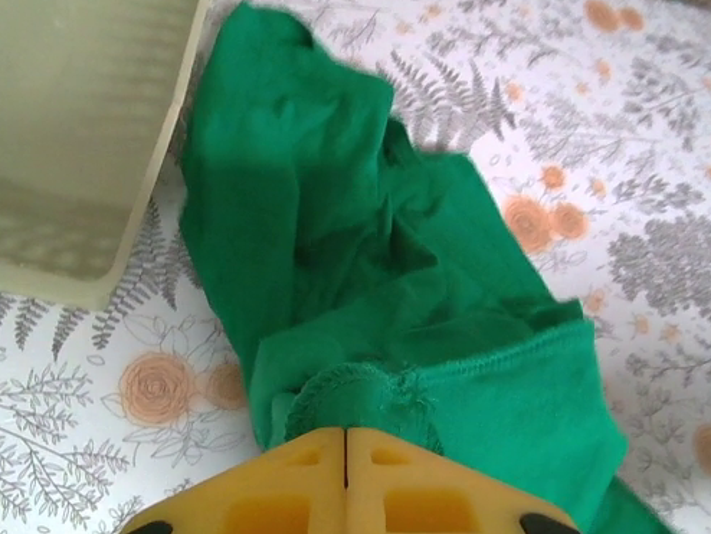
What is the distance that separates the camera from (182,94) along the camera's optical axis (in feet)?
0.899

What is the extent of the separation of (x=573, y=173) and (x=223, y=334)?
1.042ft

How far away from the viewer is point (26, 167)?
31.5 cm

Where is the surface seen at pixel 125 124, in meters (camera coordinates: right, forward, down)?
(-0.145, 0.344, -0.090)

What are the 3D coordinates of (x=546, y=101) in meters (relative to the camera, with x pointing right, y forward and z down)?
(0.165, 0.485, -0.143)

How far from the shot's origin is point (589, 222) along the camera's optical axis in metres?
0.461

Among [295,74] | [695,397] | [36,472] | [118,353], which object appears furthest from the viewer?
[695,397]

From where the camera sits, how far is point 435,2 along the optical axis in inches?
18.72

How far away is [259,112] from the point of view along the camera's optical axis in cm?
35.8

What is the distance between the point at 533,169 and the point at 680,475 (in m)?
0.252

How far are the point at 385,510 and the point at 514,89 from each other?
463 mm

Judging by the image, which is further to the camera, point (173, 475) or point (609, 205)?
point (609, 205)

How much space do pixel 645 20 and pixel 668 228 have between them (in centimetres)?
23.5

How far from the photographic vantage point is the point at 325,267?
0.344 meters

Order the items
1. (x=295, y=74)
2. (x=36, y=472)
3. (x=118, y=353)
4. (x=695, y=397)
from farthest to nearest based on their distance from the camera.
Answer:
(x=695, y=397) > (x=295, y=74) > (x=118, y=353) > (x=36, y=472)

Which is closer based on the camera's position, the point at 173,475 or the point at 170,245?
the point at 173,475

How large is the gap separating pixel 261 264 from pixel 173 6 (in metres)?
0.201

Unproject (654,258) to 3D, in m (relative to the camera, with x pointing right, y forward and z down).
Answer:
(0.249, 0.474, -0.007)

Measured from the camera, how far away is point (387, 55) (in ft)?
1.439

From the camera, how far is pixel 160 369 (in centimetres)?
31.2

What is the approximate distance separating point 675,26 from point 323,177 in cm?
46.8

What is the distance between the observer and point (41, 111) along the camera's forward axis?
32.7 centimetres

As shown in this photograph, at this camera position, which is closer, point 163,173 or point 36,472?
point 36,472
